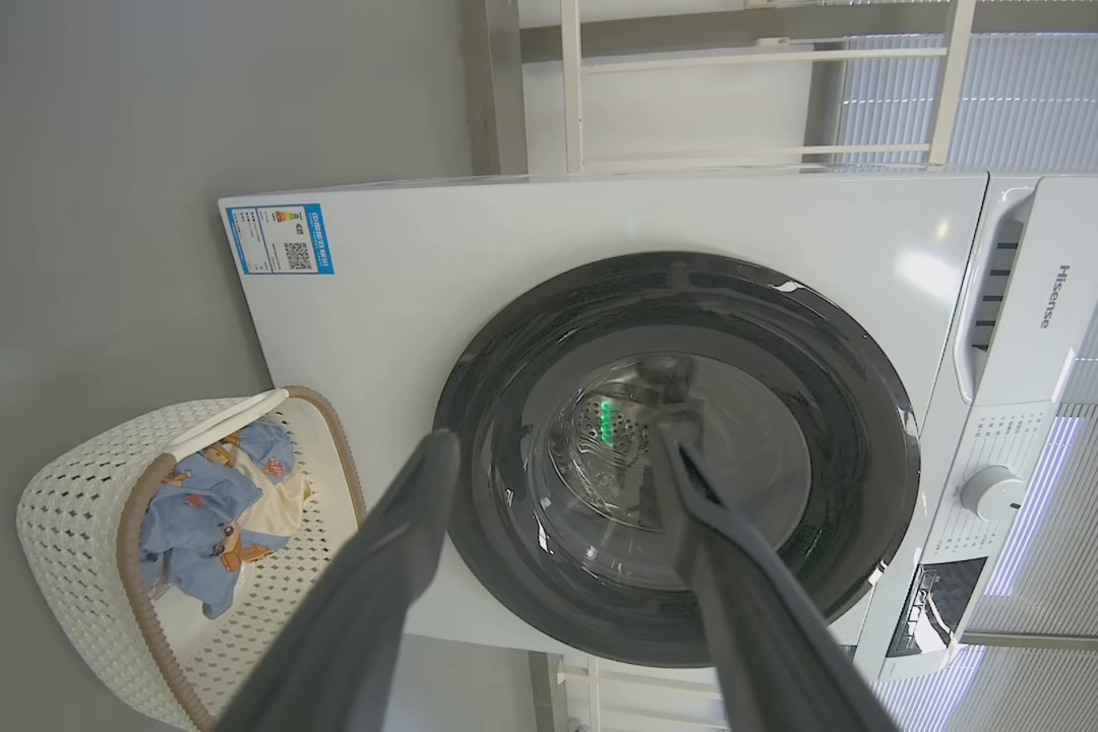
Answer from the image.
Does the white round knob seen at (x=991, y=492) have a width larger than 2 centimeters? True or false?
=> true
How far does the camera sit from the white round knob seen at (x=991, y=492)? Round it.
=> 45 centimeters
